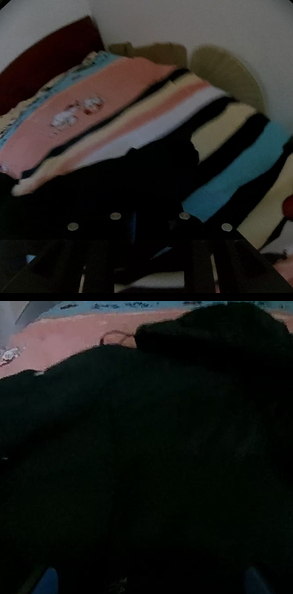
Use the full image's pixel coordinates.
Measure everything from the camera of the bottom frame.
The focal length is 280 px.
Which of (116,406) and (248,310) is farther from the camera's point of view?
(248,310)

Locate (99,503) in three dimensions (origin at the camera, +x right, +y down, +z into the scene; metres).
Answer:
(-0.033, 0.039, 0.192)

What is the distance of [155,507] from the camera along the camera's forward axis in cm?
18.6

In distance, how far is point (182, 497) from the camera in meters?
0.194

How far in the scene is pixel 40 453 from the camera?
10.12 inches

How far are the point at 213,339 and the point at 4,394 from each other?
10.39 inches

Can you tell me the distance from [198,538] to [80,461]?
0.122 metres

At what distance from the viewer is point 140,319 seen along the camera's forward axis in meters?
0.763

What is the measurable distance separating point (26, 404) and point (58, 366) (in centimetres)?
8.8

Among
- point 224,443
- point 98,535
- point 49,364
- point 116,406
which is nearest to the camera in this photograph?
point 98,535

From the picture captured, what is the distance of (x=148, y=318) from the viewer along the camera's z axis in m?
0.773

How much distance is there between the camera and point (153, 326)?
15.09 inches

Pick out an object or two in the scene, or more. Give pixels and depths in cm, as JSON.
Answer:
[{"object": "large black hooded jacket", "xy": [178, 439], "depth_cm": 25.1}]

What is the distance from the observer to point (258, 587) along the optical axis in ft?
0.295

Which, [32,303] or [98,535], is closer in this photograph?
[98,535]

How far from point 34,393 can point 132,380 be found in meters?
0.117

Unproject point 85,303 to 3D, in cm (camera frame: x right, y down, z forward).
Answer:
(-25.8, -63.0, 105.9)

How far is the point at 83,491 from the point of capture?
0.203 metres
